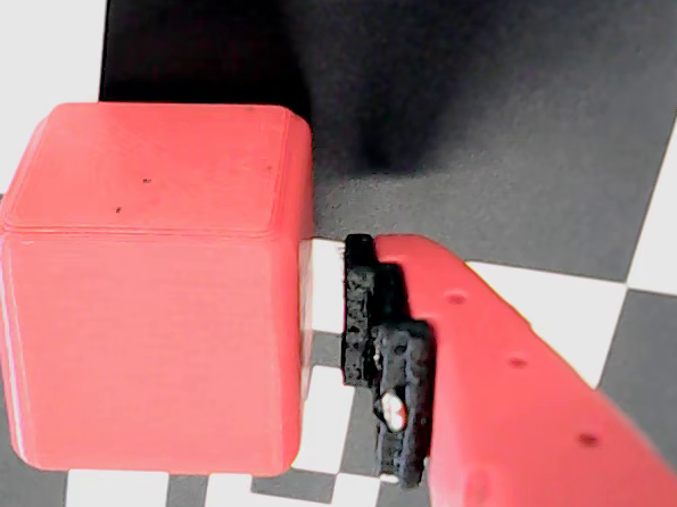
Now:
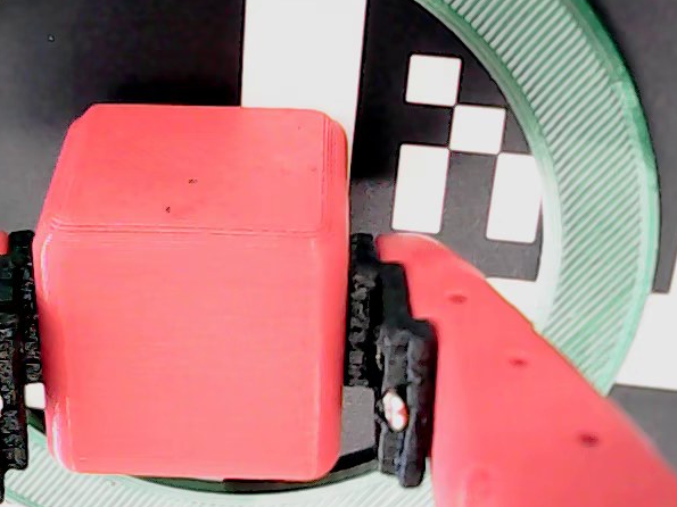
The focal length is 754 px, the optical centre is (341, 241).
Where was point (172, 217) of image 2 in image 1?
moved
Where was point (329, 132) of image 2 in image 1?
moved
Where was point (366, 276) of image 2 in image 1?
moved
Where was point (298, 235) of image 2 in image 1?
moved
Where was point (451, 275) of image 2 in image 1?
moved
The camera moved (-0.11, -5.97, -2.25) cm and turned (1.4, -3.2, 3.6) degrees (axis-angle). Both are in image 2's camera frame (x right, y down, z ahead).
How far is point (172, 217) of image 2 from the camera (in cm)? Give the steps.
Match in image 1: it moved, so can't triangulate
Depth: about 11.5 cm
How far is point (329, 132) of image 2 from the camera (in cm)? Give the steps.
Match in image 1: it moved, so can't triangulate
Depth: about 13.6 cm
